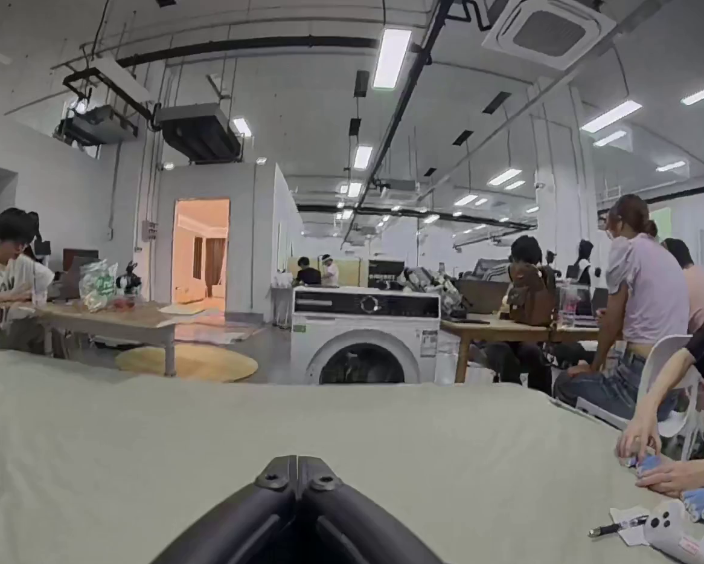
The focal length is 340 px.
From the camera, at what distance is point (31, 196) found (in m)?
3.310

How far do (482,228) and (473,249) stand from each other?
0.578 metres

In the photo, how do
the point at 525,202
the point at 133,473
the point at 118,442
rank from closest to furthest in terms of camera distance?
the point at 133,473 → the point at 118,442 → the point at 525,202

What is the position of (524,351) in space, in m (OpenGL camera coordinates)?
(1.123, -0.418, -2.022)

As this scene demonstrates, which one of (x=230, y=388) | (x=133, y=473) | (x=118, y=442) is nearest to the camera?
(x=133, y=473)

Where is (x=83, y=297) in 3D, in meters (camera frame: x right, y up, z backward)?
(-0.951, -0.040, -0.970)

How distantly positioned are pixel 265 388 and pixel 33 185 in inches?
203.08

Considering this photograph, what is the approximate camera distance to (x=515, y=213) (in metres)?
7.930

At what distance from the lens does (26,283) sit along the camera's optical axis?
3.419 feet

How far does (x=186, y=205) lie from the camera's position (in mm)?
6144

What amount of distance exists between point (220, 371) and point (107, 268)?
75.5cm

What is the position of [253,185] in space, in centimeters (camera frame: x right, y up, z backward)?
(-178.7, 181.4, -606.4)

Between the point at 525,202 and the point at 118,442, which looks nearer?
the point at 118,442

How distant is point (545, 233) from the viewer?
6.061 meters

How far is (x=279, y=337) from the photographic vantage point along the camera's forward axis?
5.112 metres

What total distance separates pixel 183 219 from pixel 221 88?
9.563 feet

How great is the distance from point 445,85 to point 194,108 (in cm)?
496.8

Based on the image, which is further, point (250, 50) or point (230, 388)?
point (250, 50)

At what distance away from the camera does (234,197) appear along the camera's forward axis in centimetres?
601.2

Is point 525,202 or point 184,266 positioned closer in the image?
point 184,266

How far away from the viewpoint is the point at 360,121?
759.1 cm

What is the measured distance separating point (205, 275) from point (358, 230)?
11.751 ft

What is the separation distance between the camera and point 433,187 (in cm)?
823.1
